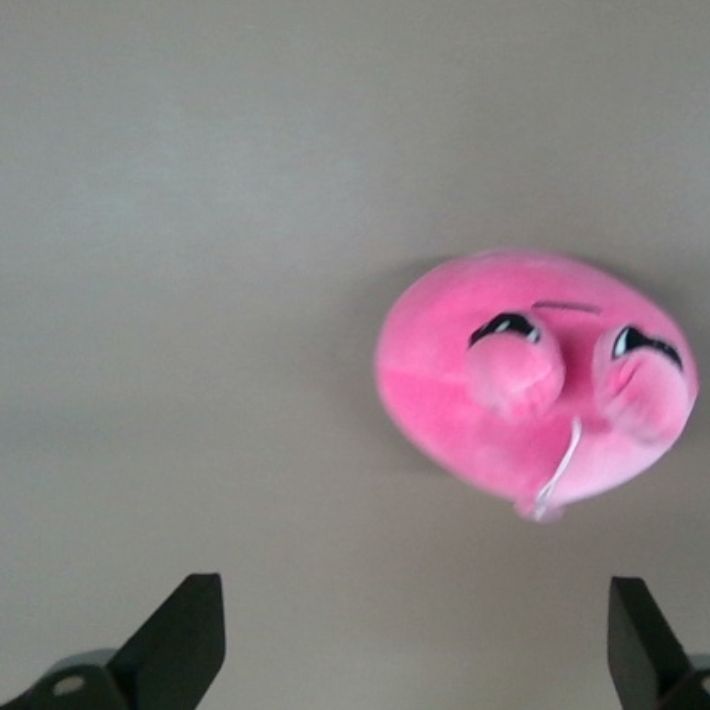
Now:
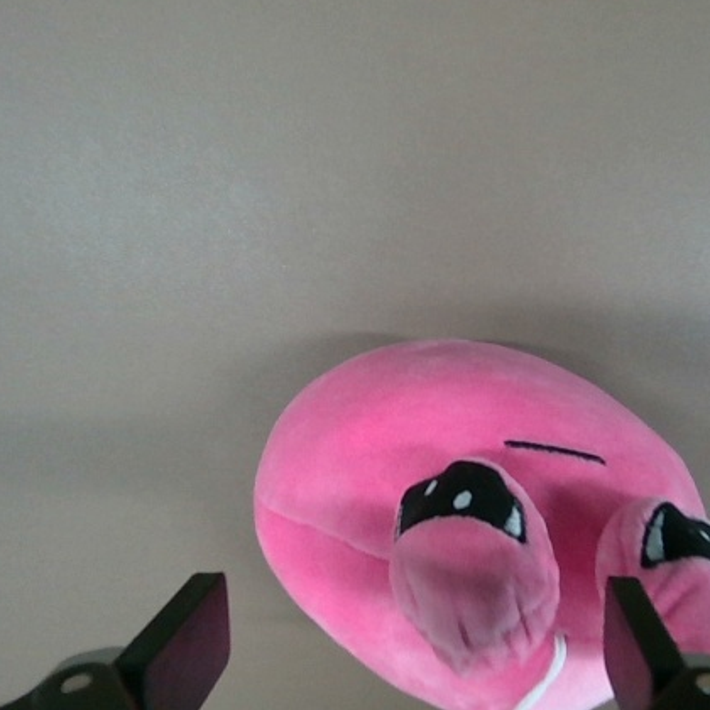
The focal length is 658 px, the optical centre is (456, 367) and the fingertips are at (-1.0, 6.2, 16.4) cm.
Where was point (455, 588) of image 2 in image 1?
[497, 369]
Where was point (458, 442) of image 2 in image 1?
[503, 306]
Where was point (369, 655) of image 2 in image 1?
[459, 458]
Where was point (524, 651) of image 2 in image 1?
[540, 403]
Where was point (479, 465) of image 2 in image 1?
[514, 314]
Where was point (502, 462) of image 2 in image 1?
[532, 316]
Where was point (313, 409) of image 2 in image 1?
[410, 302]
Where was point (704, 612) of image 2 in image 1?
[645, 379]
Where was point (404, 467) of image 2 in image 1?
[470, 324]
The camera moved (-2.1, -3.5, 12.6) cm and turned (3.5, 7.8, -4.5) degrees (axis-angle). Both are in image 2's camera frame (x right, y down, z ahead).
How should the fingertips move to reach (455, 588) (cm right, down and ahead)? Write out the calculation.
Match in image 1: (497, 369)
Lens distortion: small
With the camera's turn undone = (497, 369) rotated by (-3.5, -7.8, 4.5) degrees = (405, 409)
Disparity in y = 409 - 588 = -179 px
Pixels from centre = 409 - 367 = 42 px
Depth = (focal length * move down - pixels from centre * move ahead) / disparity = (658 * (-3.5) - 42 * 12.6) / (-179) = (-2303 - 529.2) / (-179) = -2832.2 / (-179) = 15.8 cm
Right of the camera = (x - centre x) * depth / focal length = (455 - 456) * 15.8 / 658 = 0.0 cm
Down from the camera = (y - centre y) * depth / focal length = (588 - 367) * 15.8 / 658 = 5.3 cm
From the fingertips = (right, down, depth) - fingertips = (0.0, 5.3, 15.8) - (-1.0, 6.2, 16.4) = (1.0, -0.9, -0.6) cm
Would closing now pinch that exact spot? yes
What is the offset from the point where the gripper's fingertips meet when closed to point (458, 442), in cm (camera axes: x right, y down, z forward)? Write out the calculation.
Match in image 1: (503, 306)
Lens distortion: small
With the camera's turn undone = (503, 306) rotated by (-3.5, -7.8, 4.5) degrees = (416, 347)
Disparity in y = 347 - 442 = -95 px
Pixels from centre = 347 - 367 = -20 px
Depth = (focal length * move down - pixels from centre * move ahead) / disparity = (658 * (-3.5) - (-20) * 12.6) / (-95) = (-2303 - (-252)) / (-95) = -2051 / (-95) = 21.6 cm
Right of the camera = (x - centre x) * depth / focal length = (458 - 456) * 21.6 / 658 = 0.1 cm
Down from the camera = (y - centre y) * depth / focal length = (442 - 367) * 21.6 / 658 = 2.5 cm
From the fingertips = (right, down, depth) - fingertips = (0.1, 2.5, 21.6) - (-1.0, 6.2, 16.4) = (1.1, -3.7, 5.2) cm
Would closing now pinch that exact spot? no
